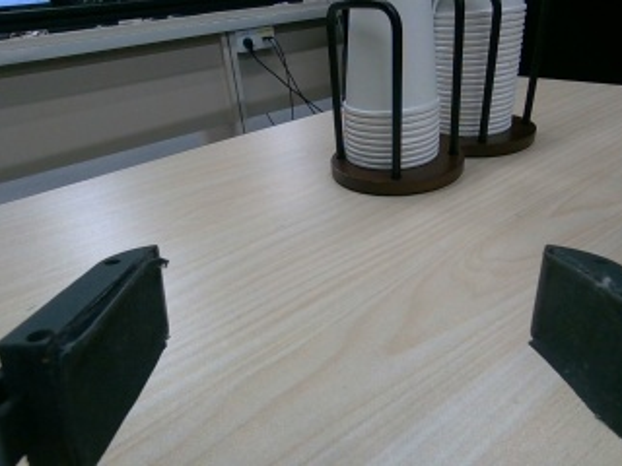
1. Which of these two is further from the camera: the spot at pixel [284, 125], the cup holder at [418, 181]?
The spot at pixel [284, 125]
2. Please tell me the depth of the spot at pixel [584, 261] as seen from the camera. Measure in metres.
0.072 metres
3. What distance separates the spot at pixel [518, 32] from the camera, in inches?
13.0 inches
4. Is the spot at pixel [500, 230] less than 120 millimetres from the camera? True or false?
False
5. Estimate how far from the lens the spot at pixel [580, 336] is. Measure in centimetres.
7.0 centimetres
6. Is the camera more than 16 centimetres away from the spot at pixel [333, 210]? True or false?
True
